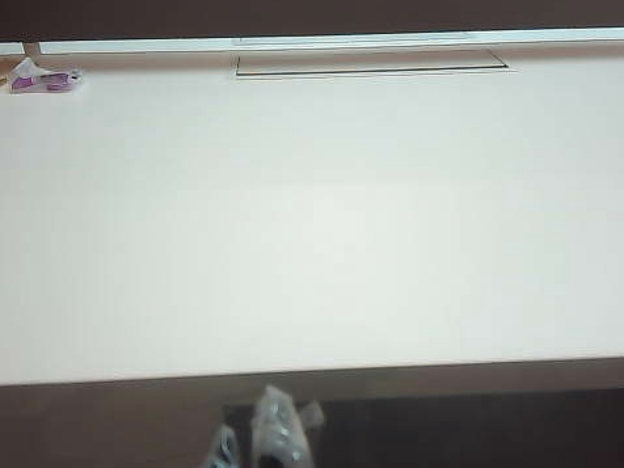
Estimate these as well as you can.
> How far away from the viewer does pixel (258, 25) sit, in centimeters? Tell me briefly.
The distance between the lens and pixel (258, 25) is 87.9 centimetres.
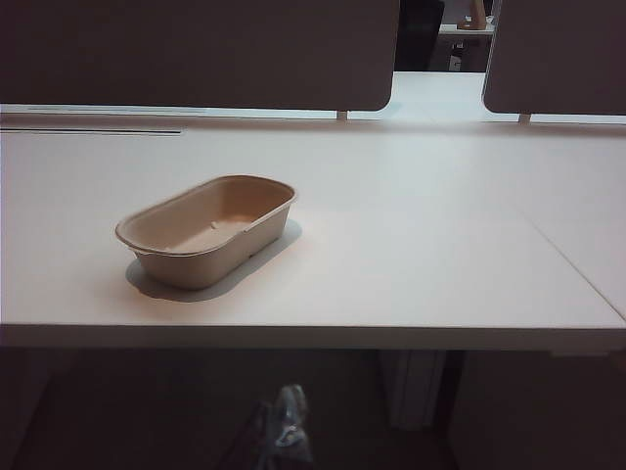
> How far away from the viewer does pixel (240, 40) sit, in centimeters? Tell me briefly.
The distance between the lens and pixel (240, 40) is 88.5 centimetres.
